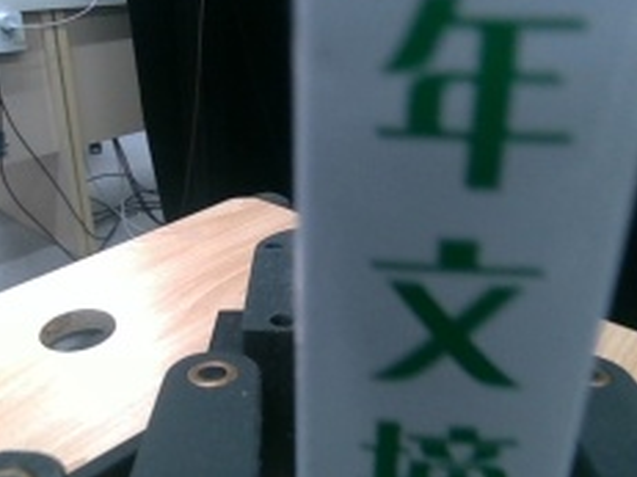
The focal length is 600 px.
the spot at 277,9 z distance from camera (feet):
5
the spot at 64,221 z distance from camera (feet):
5
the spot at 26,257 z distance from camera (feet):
5
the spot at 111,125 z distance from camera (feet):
5
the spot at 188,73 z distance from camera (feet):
5
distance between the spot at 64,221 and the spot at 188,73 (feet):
2
